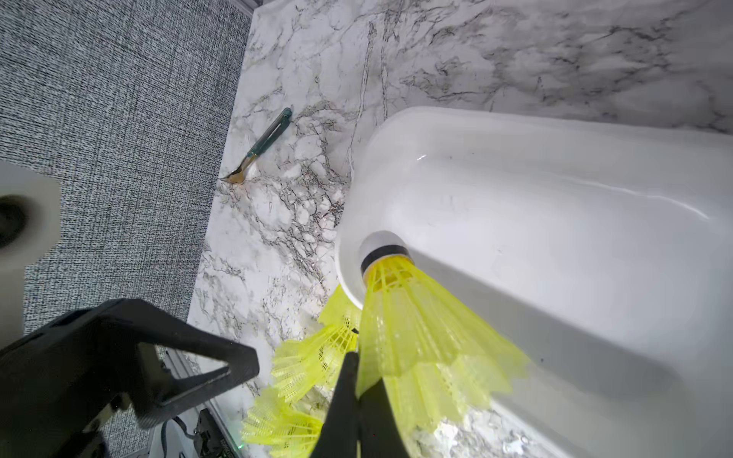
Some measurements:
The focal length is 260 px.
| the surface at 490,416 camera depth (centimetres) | 20.9 |
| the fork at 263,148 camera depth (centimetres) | 43.7 |
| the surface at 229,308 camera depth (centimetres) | 46.6 |
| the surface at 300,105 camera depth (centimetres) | 40.1 |
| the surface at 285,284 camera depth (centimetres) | 38.0 |
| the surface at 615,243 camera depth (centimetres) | 17.5 |
